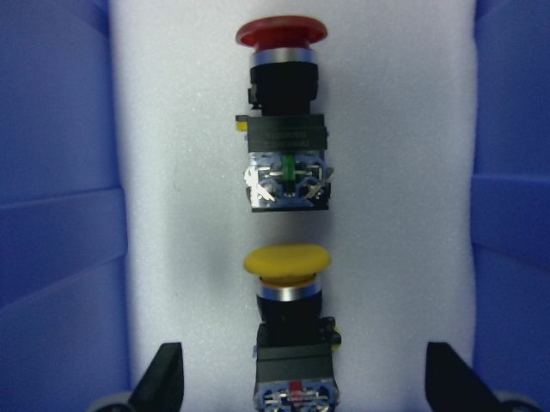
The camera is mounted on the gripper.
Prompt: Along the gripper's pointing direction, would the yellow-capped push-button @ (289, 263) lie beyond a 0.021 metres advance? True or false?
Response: False.

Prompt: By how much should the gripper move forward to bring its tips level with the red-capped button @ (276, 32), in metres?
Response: Approximately 0.010 metres.

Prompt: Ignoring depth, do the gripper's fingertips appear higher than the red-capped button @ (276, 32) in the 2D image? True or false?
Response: False.

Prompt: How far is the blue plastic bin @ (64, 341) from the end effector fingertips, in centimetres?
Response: I estimate 9.3 centimetres.

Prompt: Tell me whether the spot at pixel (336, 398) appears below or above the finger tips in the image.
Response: In the image, the spot at pixel (336, 398) is below the finger tips.

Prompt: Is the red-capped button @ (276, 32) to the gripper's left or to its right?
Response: That's left.

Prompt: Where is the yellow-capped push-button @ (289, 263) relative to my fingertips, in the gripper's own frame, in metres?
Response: Shift 0.008 metres to the left, 0.033 metres up and 0.010 metres forward.

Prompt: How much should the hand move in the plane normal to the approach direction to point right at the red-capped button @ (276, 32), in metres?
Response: Aligning the claw with the red-capped button @ (276, 32) in the gripper's frame takes 0.013 metres to the left and 0.126 metres up.

